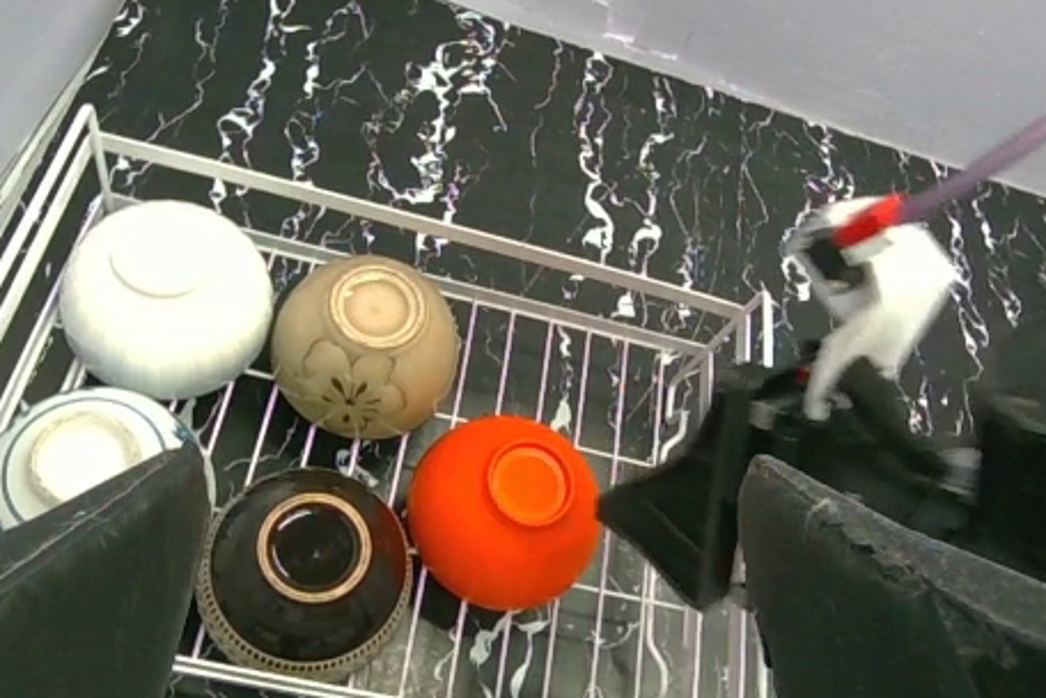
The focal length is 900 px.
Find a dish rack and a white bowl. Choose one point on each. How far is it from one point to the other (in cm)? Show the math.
Dish rack: pixel (618, 669), depth ≈ 54.2 cm
White bowl: pixel (168, 290), depth ≈ 46.3 cm
Gap across the image ≈ 33.1 cm
Depth gap = 54.2 − 46.3 = 7.9 cm
Distance = √(gap across the image² + depth gap²) = √(33.1² + 7.9²) = 34.0 cm
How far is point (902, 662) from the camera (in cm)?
8.9
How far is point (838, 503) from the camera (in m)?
0.115
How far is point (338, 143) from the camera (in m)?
0.667
